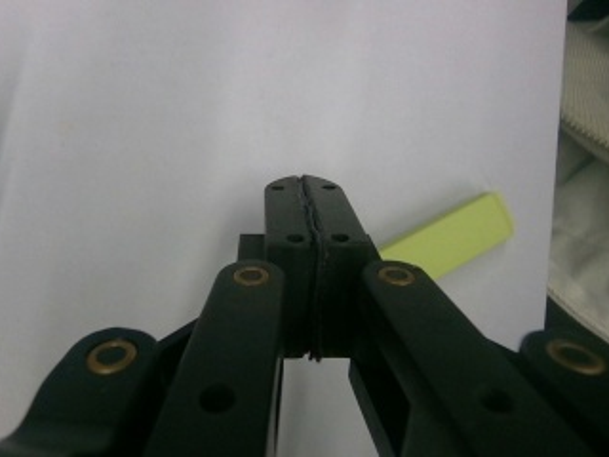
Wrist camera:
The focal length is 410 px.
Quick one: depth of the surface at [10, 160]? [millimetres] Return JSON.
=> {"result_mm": 101}
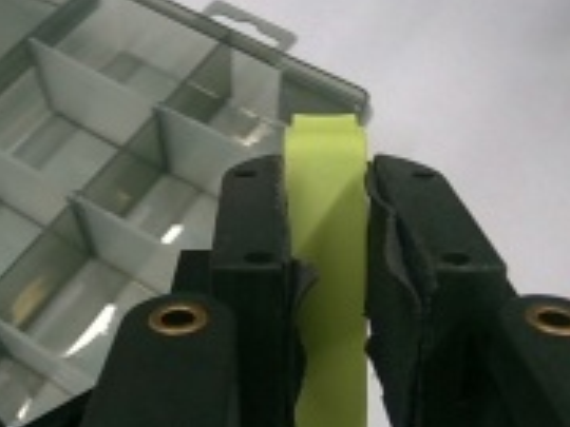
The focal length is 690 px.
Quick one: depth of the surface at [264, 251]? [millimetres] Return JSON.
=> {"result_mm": 82}
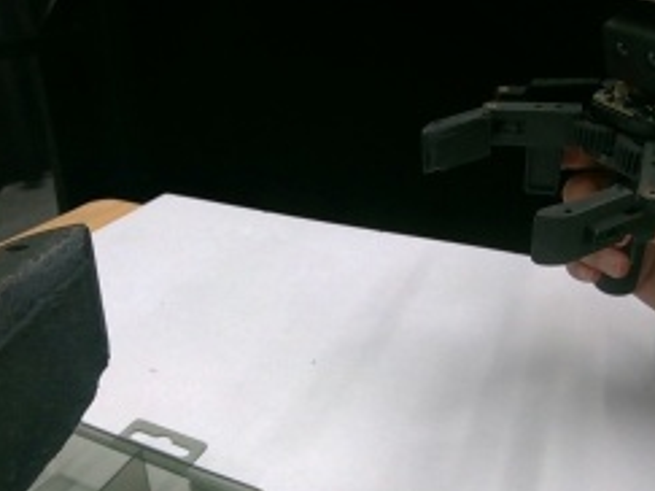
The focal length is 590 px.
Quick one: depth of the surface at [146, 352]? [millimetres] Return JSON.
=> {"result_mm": 394}
